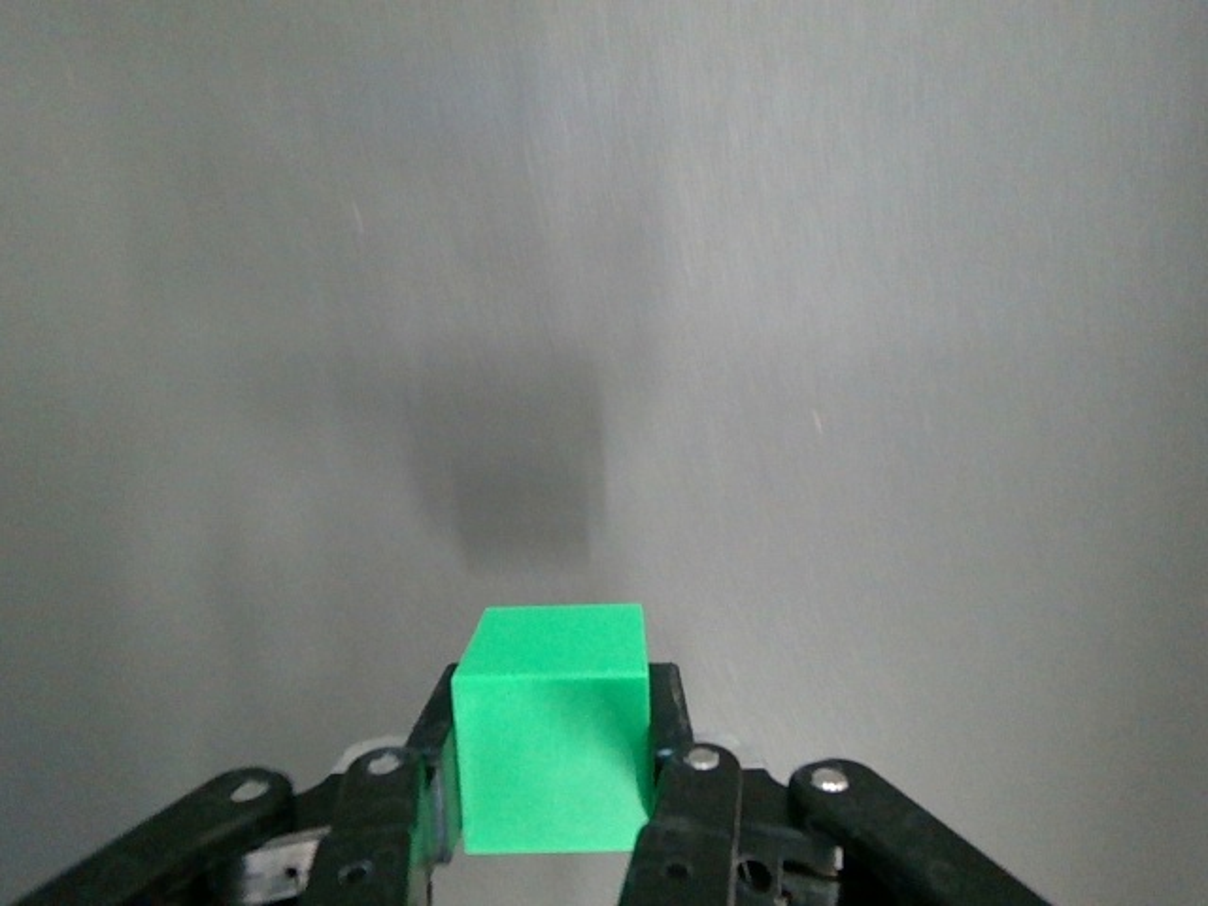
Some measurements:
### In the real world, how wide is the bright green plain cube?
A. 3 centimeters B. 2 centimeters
A

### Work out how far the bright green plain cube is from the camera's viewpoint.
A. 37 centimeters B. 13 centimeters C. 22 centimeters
B

